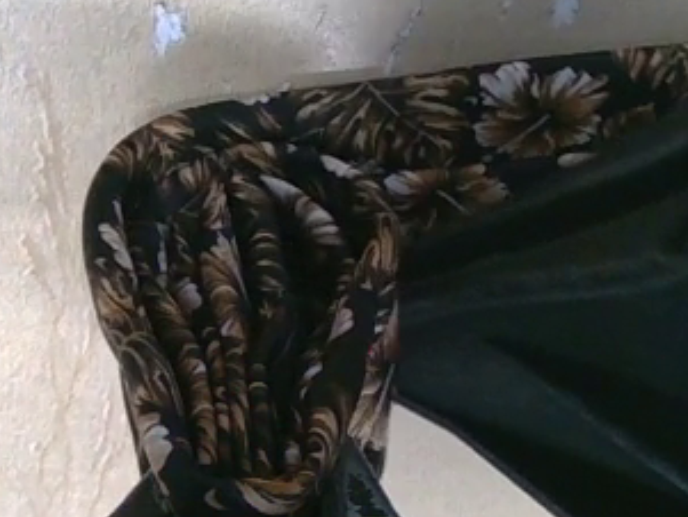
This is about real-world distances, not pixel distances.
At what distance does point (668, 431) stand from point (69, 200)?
0.358 ft

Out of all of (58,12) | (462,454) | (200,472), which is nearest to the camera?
(200,472)

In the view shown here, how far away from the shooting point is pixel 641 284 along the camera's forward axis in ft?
0.411

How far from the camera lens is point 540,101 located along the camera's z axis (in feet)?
0.585

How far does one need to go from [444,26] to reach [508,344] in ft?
0.196

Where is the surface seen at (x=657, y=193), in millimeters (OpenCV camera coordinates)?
(46, -10, 147)

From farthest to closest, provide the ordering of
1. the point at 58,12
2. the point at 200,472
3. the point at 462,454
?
the point at 462,454 > the point at 58,12 > the point at 200,472

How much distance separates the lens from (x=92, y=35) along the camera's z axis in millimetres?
164

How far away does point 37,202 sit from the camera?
0.579 feet

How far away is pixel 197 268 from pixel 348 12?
54 mm

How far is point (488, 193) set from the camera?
180 millimetres

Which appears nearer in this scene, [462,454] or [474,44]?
[474,44]

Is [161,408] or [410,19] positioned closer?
[161,408]

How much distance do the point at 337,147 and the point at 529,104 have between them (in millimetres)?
36

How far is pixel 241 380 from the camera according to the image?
0.441 ft

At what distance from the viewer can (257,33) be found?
0.170 metres

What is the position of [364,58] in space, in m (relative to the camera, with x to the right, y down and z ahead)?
(0.003, -0.035, 0.176)

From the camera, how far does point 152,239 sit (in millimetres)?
151

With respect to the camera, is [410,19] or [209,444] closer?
[209,444]

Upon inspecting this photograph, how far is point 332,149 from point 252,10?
2.7cm

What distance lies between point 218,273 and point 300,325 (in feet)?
0.049

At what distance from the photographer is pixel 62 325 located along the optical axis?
0.191m

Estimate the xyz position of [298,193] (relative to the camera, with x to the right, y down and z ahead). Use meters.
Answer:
(-0.008, -0.011, 0.162)
